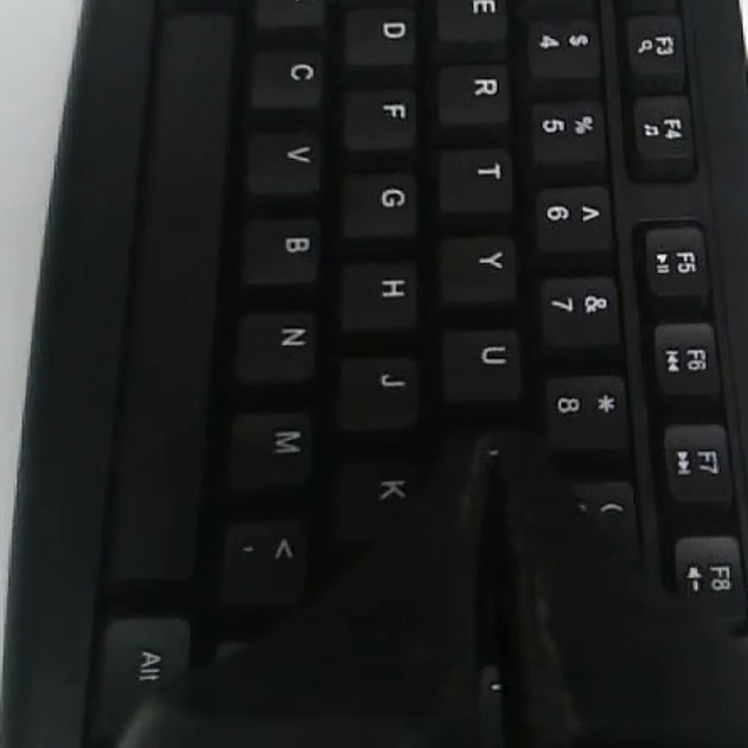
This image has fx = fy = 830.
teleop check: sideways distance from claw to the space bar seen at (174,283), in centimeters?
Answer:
left 6.0 centimeters
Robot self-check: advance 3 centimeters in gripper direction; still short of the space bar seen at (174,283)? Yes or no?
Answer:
yes
